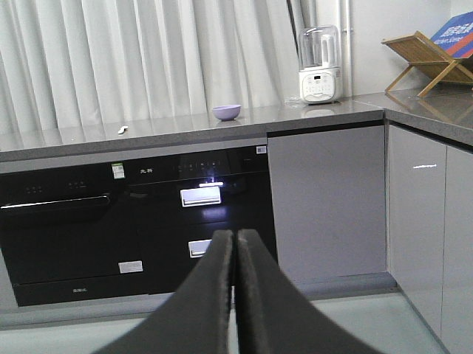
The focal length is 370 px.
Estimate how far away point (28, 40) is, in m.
1.991
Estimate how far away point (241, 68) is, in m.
2.029
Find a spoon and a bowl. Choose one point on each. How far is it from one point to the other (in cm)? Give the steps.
Spoon: pixel (122, 130), depth ≈ 165.1 cm
Bowl: pixel (227, 112), depth ≈ 157.7 cm
Offset in the image plane ≈ 47.9 cm
Depth offset = 165.1 − 157.7 = 7.4 cm
Straight-line distance = √(offset in the image plane² + depth offset²) = √(47.9² + 7.4²) = 48.5 cm
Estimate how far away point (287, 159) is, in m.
1.429
